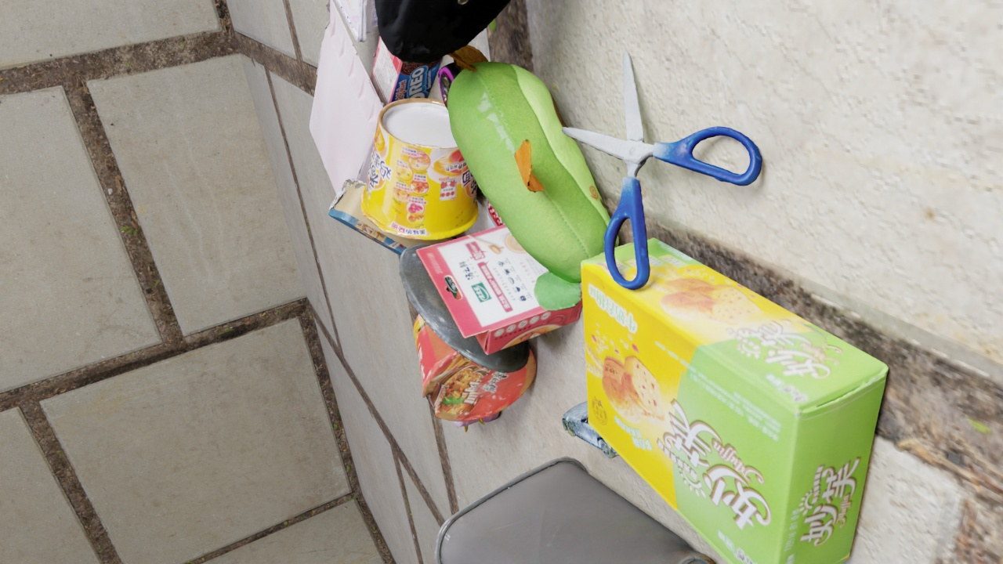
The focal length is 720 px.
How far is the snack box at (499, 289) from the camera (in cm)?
70.0
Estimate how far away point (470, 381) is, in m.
0.81
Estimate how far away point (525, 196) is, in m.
0.54
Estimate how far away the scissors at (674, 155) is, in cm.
47.6
